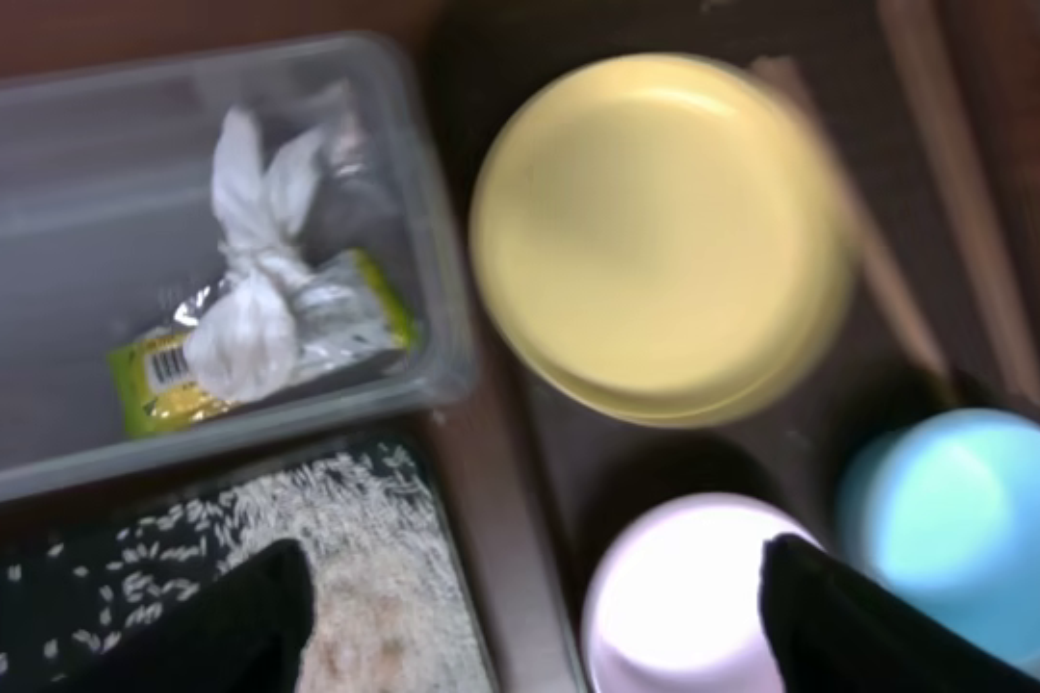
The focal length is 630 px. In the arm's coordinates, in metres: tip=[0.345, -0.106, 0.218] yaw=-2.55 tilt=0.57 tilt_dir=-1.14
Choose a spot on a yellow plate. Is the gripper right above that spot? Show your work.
Yellow plate: pixel (661, 241)
Going straight down, the gripper lands at: (483, 462)
Offset right in the picture ≈ 0.092 m
Offset up in the picture ≈ 0.115 m
Picture right, in the arm's axes = (cos(yaw), sin(yaw)) = (cos(-2.55), sin(-2.55)) = (-0.830, -0.558)
Picture up, in the arm's axes = (-sin(yaw), cos(yaw)) = (0.558, -0.830)
Move = offset right × picture right + offset up × picture up = 0.092 × (-0.830, -0.558) + 0.115 × (0.558, -0.830) = (-0.012, -0.147) m
Target = tip + move = (0.345, -0.106) + (-0.012, -0.147) = (0.333, -0.253) m
Distance to move = √((-0.012)² + (-0.147)²) = 0.147 m
Lined up (within 0.02 m)? 0.147 ≥ 0.02, so no
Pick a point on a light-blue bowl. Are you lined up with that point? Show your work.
Light-blue bowl: pixel (981, 528)
Going straight down, the gripper lands at: (483, 462)
Offset right in the picture ≈ 0.263 m
Offset up in the picture ≈ -0.034 m
Picture right, in the arm's axes = (cos(yaw), sin(yaw)) = (cos(-2.55), sin(-2.55)) = (-0.830, -0.558)
Picture up, in the arm's axes = (-sin(yaw), cos(yaw)) = (0.558, -0.830)
Move = offset right × picture right + offset up × picture up = 0.263 × (-0.830, -0.558) + (-0.034) × (0.558, -0.830) = (-0.237, -0.119) m
Target = tip + move = (0.345, -0.106) + (-0.237, -0.119) = (0.108, -0.225) m
Distance to move = √((-0.237)² + (-0.119)²) = 0.265 m
Lined up (within 0.02 m)? 0.265 ≥ 0.02, so no
